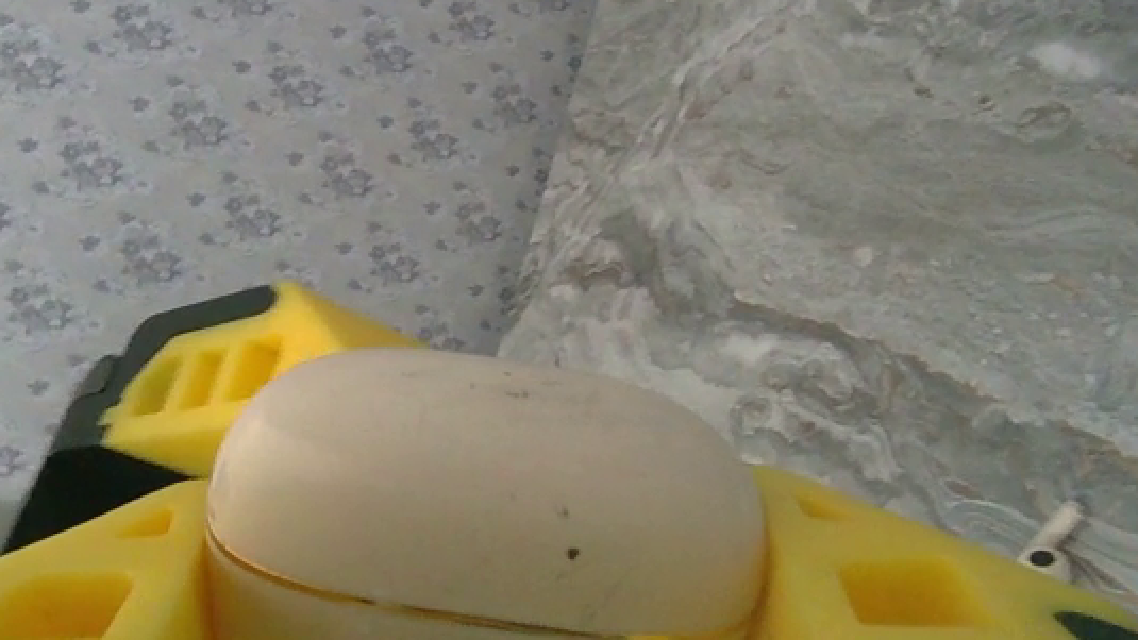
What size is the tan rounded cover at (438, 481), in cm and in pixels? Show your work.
Real size ≈ 4.9 cm
Edge pixels: (221, 450), (762, 527)
Apparent size = √((762 - 221)² + (527 - 450)²) = 546 px
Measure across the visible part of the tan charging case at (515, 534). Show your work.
Real size ≈ 4.9 cm
Edge pixels: (209, 534), (762, 534)
Apparent size = 762 - 209 = 553 px
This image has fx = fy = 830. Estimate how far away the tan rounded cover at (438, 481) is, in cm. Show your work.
Depth = focal length × real size / apparent size = 830 × 4.9 / 546 = 7.4 cm
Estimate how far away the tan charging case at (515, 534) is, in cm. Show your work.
Depth = focal length × real size / apparent size = 830 × 4.9 / 553 = 7.4 cm
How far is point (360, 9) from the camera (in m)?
0.728
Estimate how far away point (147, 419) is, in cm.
13.1
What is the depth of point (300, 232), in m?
0.707
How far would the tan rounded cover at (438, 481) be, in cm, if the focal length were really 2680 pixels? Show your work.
Depth = focal length × real size / apparent size = 2680 × 4.9 / 546 = 24.1 cm
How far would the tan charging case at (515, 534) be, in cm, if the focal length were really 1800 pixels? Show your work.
Depth = focal length × real size / apparent size = 1800 × 4.9 / 553 = 15.9 cm
